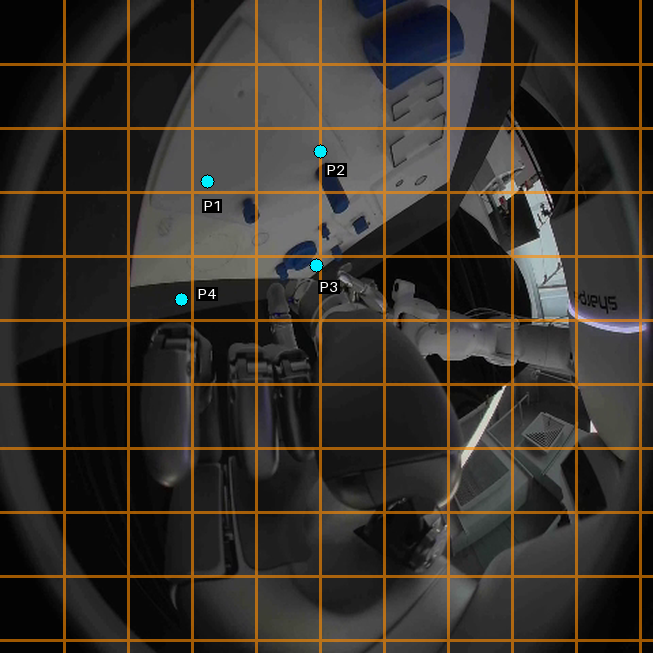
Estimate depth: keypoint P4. From the viewpoint of this photo, keypoint P4 is 0.225 m away.
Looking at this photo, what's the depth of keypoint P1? The estimated depth of keypoint P1 from the camera is 0.100 m.
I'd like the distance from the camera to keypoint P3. From the lens, keypoint P3 is about 0.419 m away.
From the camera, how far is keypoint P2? The depth at keypoint P2 is 0.128 m.
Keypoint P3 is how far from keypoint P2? distance from keypoint P2 to keypoint P3 is roughly 0.291 m
